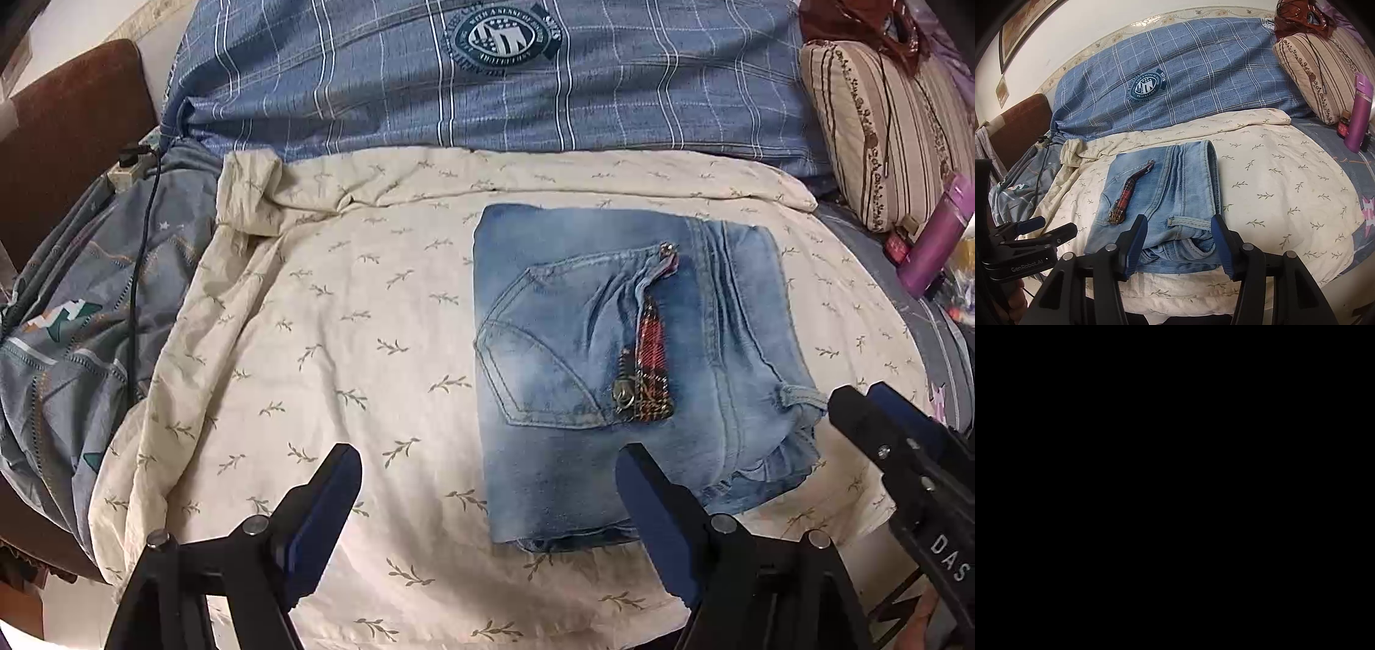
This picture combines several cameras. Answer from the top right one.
**How far from the camera would you say the big blue checked quilt at (1187, 74) is? No need to be exact.**
Roughly 442 millimetres

**Need the camera-distance difference: point (1097, 99) minus point (1205, 272). No need to be exact.**
Roughly 357 millimetres

**How far into the scene is the jeans at (1175, 200), counting from the camera? No need to be exact.**
Roughly 201 millimetres

**What's the camera's distance to point (1258, 105)? No need to be exact.**
Roughly 415 millimetres

